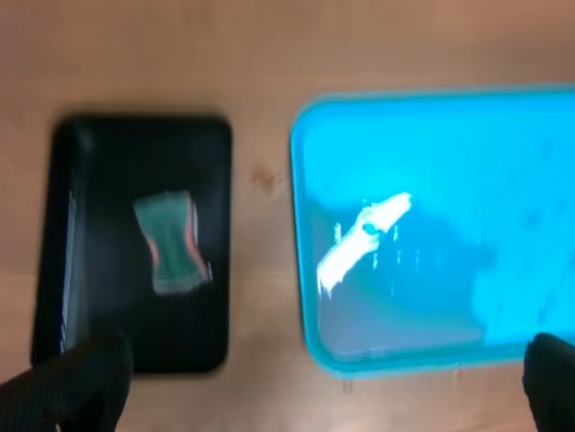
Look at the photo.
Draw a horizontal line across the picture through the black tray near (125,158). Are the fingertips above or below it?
In the picture, the fingertips are below the black tray near (125,158).
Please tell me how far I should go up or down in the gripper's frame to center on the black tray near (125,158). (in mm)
Move 78 millimetres down.
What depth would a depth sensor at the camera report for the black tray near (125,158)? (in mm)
It's about 453 millimetres away.
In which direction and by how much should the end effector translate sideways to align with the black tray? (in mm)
228 millimetres left, approximately.
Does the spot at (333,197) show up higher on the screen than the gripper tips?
Yes.
